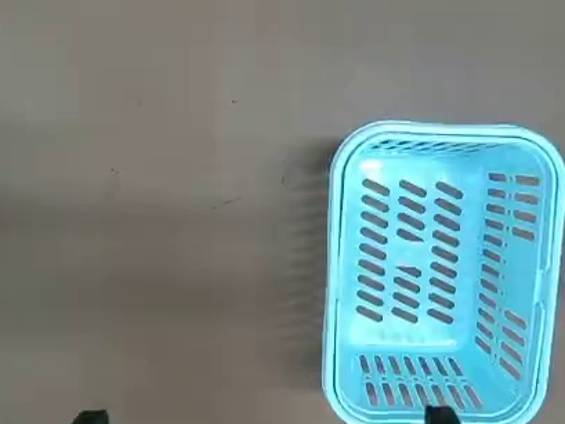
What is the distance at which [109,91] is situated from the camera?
1.950ft

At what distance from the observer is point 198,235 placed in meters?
0.607

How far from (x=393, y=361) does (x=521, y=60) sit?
361 mm

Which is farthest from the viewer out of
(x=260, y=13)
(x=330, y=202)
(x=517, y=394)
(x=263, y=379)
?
(x=263, y=379)

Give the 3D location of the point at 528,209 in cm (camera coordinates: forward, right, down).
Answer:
(48.3, 22.6, -0.3)

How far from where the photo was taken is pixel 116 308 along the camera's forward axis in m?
0.618

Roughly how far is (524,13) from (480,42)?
56 millimetres

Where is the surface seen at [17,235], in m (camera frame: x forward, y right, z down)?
(0.612, -0.299, 0.027)

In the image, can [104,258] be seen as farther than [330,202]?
Yes

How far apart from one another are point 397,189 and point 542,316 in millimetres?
205

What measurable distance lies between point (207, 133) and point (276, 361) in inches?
10.71

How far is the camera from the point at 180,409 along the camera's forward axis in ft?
2.055

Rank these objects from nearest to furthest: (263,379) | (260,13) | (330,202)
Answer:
(330,202) < (260,13) < (263,379)

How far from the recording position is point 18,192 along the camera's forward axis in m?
0.608

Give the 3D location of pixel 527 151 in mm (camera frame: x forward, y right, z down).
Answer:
(453, 211, -52)

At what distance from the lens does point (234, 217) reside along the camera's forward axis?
0.604 m

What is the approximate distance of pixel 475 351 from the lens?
0.590 m

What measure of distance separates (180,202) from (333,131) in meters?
0.188

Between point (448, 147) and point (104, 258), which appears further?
point (104, 258)

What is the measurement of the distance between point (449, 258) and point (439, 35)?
247 mm

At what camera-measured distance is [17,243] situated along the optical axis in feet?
2.012

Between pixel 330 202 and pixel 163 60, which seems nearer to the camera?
pixel 330 202

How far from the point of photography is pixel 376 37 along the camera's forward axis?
1.901ft
